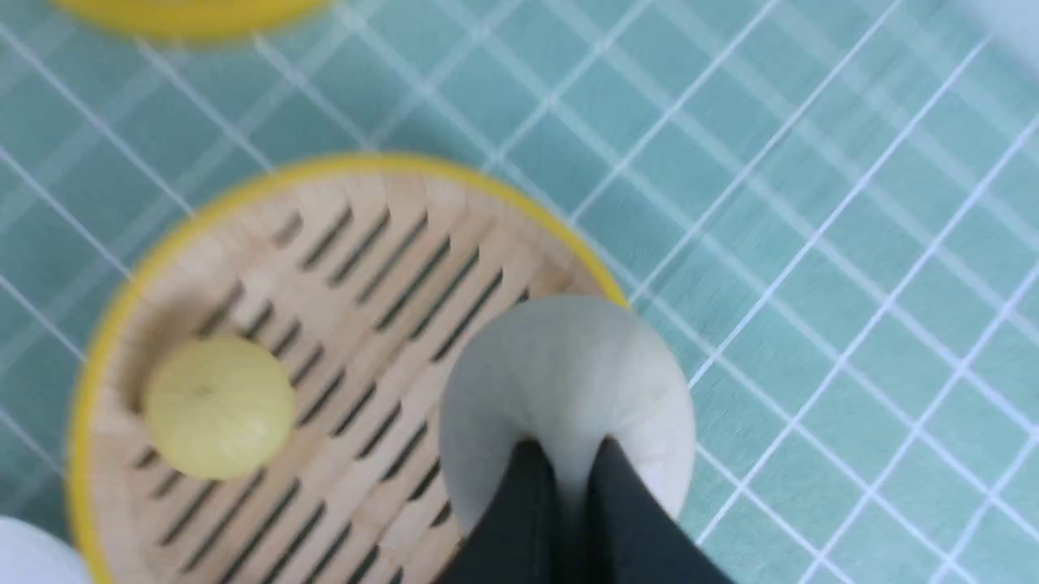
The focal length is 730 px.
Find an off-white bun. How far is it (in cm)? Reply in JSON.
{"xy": [568, 378], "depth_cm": 11.8}
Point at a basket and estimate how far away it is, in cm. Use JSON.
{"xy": [359, 258], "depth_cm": 33.4}
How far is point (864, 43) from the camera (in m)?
0.404
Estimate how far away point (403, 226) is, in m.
0.334
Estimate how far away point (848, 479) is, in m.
0.359
